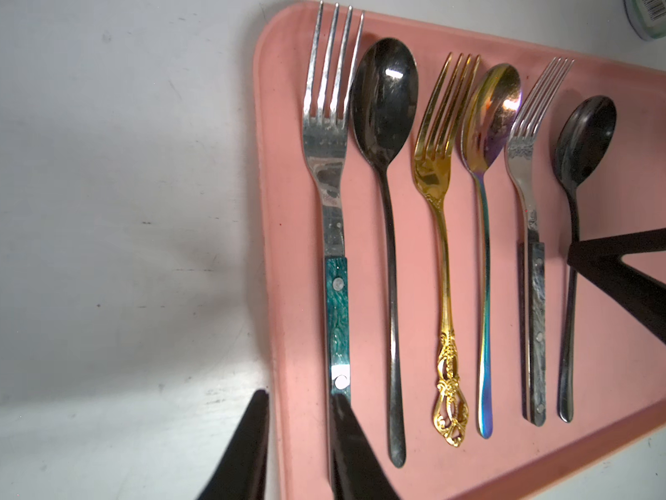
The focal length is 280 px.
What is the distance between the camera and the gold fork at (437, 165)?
around 170 mm

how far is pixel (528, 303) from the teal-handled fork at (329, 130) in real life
around 170 mm

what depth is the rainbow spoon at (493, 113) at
around 170 mm

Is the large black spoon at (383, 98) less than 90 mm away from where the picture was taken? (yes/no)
no

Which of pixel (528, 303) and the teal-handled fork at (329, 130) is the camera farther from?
pixel (528, 303)

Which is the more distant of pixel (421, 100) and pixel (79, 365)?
pixel (421, 100)

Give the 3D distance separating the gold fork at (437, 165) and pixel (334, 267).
around 85 mm

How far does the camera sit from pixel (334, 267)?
around 143 mm

